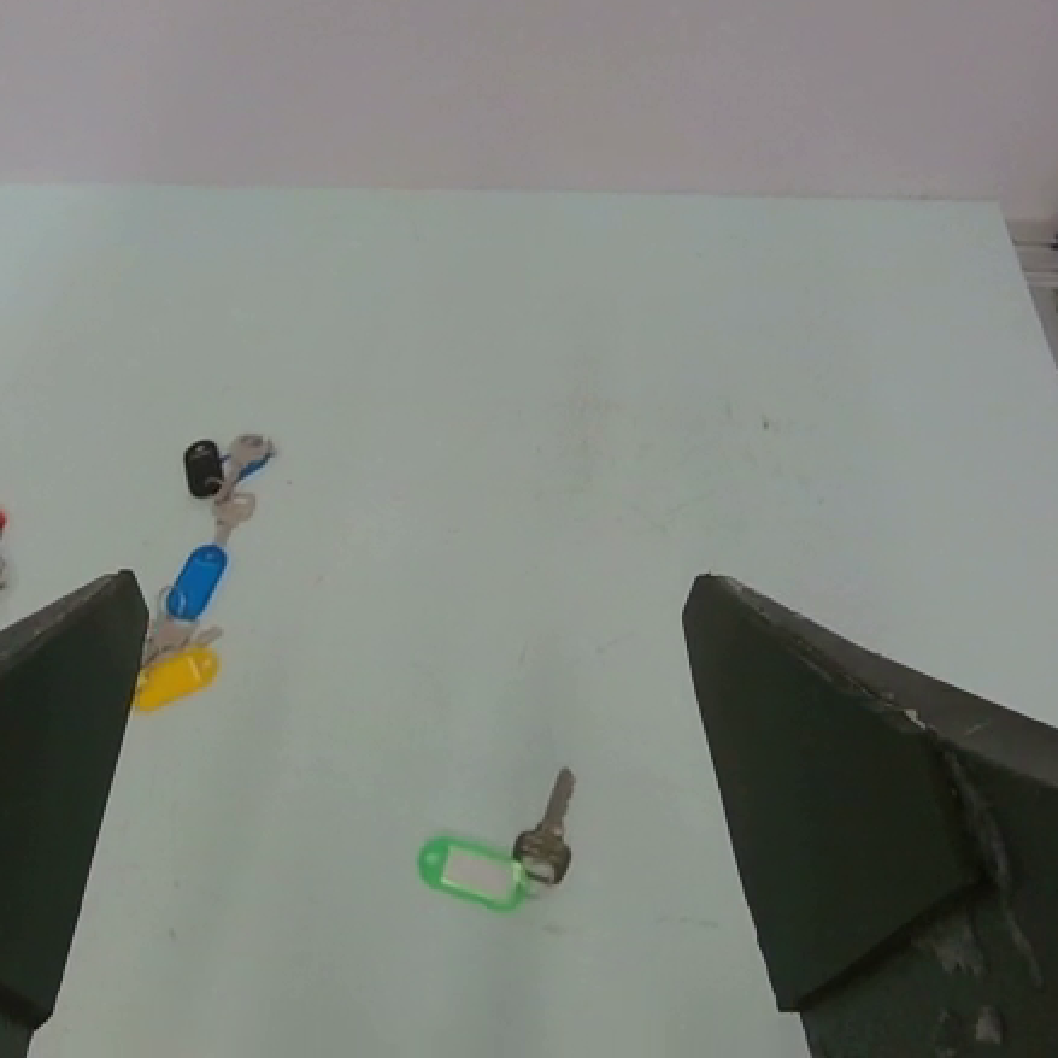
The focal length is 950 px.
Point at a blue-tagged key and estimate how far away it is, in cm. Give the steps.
Pixel: (198, 579)
Edge pixels: (176, 618), (219, 545)
Size in pixels = sqrt((219 - 176)^2 + (618 - 545)^2) = 85 px
True size: about 4.8 cm
Distance = focal length * true size / size in pixels = 950 * 4.8 / 85 = 53.6 cm
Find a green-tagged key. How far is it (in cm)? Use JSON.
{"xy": [475, 868], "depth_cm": 40.9}
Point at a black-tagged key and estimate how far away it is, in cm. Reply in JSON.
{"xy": [203, 468], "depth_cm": 56.8}
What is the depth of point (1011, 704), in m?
0.435
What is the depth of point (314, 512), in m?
0.546
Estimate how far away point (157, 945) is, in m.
0.402
